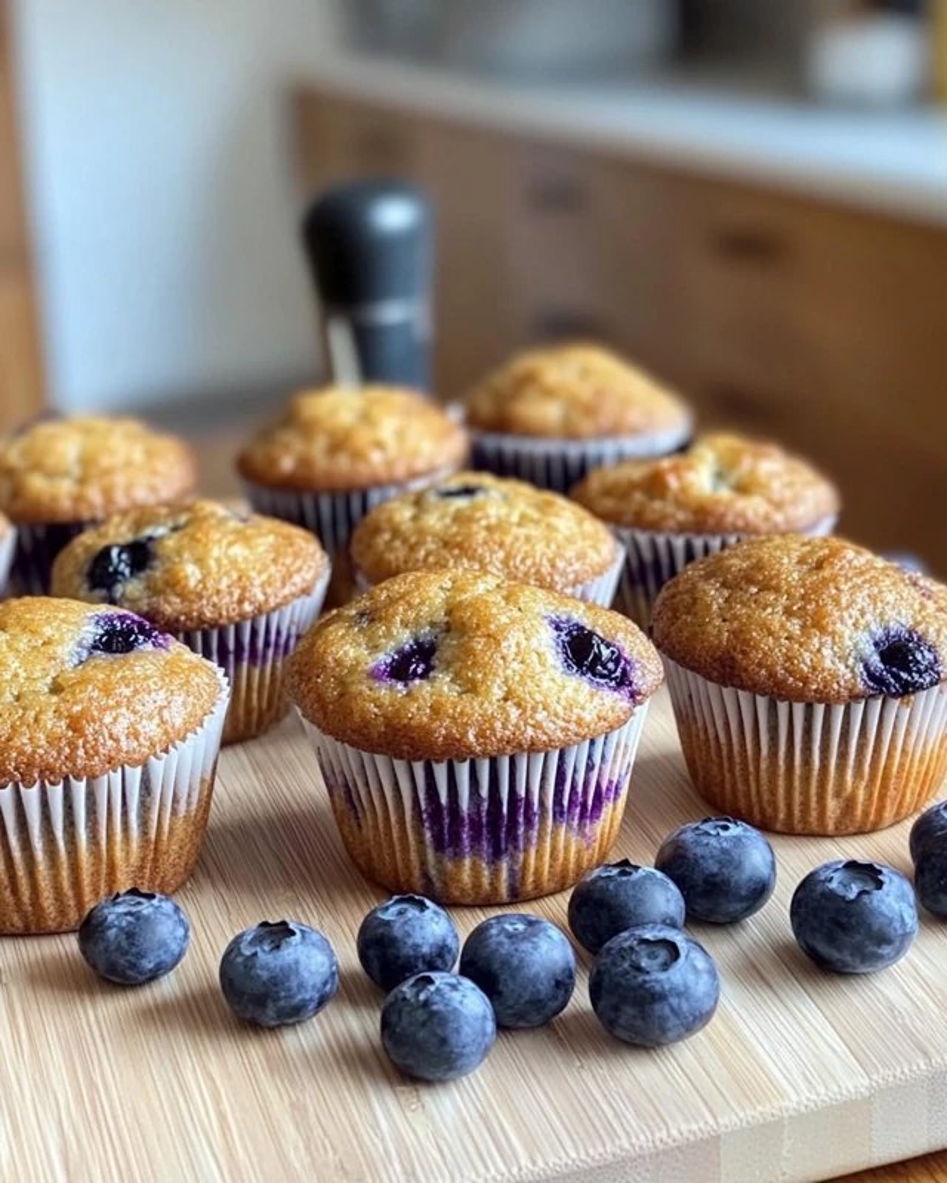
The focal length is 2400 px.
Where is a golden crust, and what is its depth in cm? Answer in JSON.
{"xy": [468, 669], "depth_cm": 44.7}
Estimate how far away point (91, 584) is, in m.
0.503
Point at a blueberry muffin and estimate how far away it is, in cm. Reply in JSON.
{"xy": [474, 731], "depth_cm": 43.8}
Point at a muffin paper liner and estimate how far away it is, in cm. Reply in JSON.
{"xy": [481, 815], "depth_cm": 44.8}
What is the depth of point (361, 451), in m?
0.581
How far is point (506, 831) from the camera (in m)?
0.447
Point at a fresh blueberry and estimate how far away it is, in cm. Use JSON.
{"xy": [653, 985], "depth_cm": 40.1}
